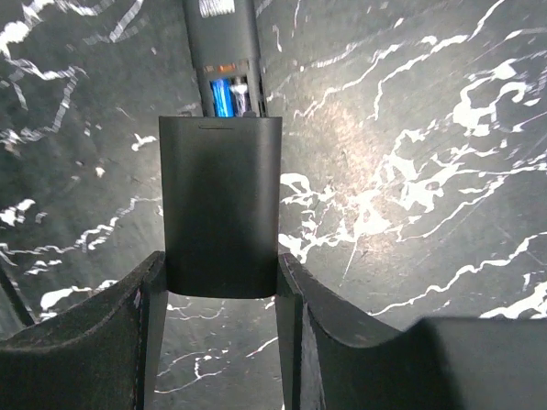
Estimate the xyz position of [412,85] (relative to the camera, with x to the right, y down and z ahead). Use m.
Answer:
(0.080, -0.069, 0.238)

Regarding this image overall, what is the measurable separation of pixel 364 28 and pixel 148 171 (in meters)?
0.154

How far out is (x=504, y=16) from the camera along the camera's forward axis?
231 mm

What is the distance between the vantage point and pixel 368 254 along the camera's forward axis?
258mm

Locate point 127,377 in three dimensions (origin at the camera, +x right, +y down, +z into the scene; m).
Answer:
(-0.034, 0.041, 0.090)

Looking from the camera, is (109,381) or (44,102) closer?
(109,381)

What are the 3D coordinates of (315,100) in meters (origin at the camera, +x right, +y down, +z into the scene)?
(0.024, -0.062, 0.240)

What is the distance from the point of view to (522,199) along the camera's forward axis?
0.250 metres

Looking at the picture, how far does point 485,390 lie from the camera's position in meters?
0.032

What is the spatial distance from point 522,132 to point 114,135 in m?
0.245

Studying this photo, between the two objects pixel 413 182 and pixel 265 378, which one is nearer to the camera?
pixel 413 182

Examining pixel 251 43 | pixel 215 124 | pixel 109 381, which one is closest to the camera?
pixel 109 381

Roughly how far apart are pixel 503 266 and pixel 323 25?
184 millimetres

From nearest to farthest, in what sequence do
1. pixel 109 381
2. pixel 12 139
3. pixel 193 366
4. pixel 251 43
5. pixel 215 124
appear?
pixel 109 381 < pixel 215 124 < pixel 251 43 < pixel 12 139 < pixel 193 366

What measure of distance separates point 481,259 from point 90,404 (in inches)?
9.84

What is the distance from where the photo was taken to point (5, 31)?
232 mm

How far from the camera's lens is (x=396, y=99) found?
0.785 feet

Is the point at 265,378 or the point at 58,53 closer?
the point at 58,53

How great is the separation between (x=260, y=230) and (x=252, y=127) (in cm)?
3.3

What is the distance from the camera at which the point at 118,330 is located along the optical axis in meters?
0.084

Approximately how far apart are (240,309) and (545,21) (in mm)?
245

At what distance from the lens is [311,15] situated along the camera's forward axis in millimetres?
231

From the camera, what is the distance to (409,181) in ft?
0.816
